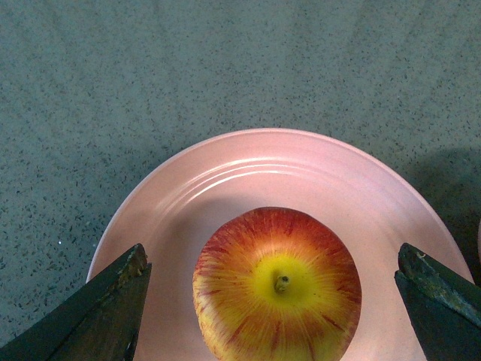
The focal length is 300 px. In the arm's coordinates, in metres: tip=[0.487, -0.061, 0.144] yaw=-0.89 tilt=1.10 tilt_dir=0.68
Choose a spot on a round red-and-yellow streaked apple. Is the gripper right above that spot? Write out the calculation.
Round red-and-yellow streaked apple: at (276, 283)
Where the gripper would land: (262, 262)
Gap right in the image ~ 0.004 m
Gap up in the image ~ -0.007 m
Image right, in the arm's axes = (cos(yaw), sin(yaw)) = (cos(-0.89), sin(-0.89)) = (0.629, -0.777)
Image up, in the arm's axes = (-sin(yaw), cos(yaw)) = (0.777, 0.629)
Move = gap right * image right + gap up * image up = 0.004 * (0.629, -0.777) + (-0.007) * (0.777, 0.629) = (-0.003, -0.008) m
New position = tip + move = (0.487, -0.061) + (-0.003, -0.008) = (0.484, -0.069) m
Distance to move = sqrt((-0.003)**2 + (-0.008)**2) = 0.009 m
Lined up (within 0.02 m)? 0.009 < 0.02, so yes
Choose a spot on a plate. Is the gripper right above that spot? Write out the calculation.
Plate: at (233, 173)
Where the gripper would land: (262, 262)
Gap right in the image ~ -0.013 m
Gap up in the image ~ 0.076 m
Image right, in the arm's axes = (cos(yaw), sin(yaw)) = (cos(-0.89), sin(-0.89)) = (0.629, -0.777)
Image up, in the arm's axes = (-sin(yaw), cos(yaw)) = (0.777, 0.629)
Move = gap right * image right + gap up * image up = -0.013 * (0.629, -0.777) + 0.076 * (0.777, 0.629) = (0.051, 0.058) m
New position = tip + move = (0.487, -0.061) + (0.051, 0.058) = (0.538, -0.003) m
Distance to move = sqrt(0.051**2 + 0.058**2) = 0.077 m
Lined up (within 0.02 m)? 0.077 >= 0.02, so no
